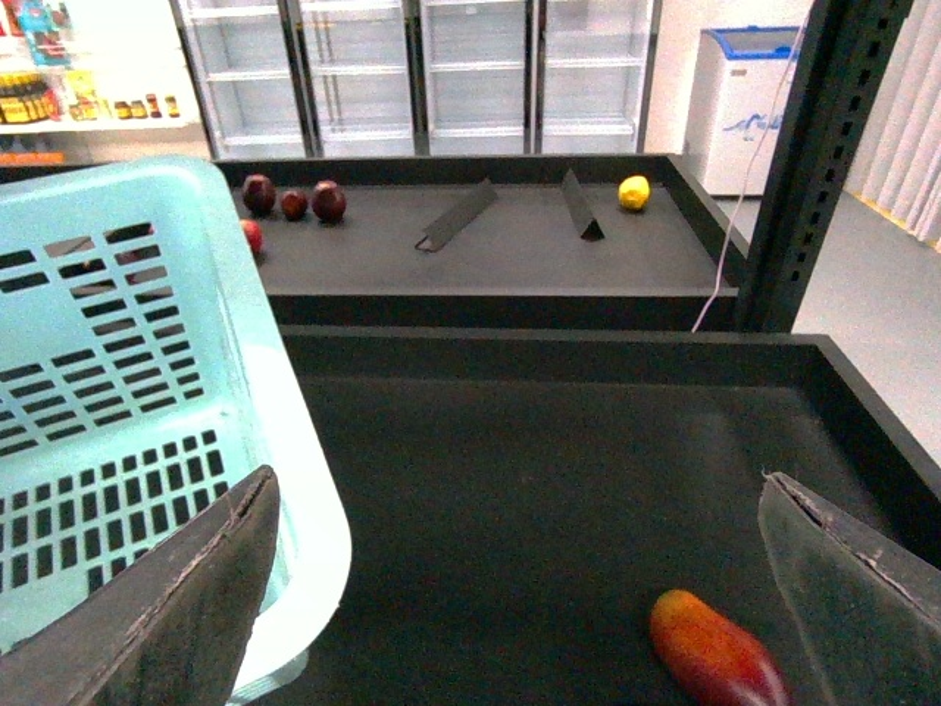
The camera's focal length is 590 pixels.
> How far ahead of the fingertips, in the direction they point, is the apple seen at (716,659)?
18.5 centimeters more.
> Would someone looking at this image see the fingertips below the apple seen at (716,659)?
No.
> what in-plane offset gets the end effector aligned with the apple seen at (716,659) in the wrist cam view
That's 17.3 centimeters right and 33.6 centimeters down.
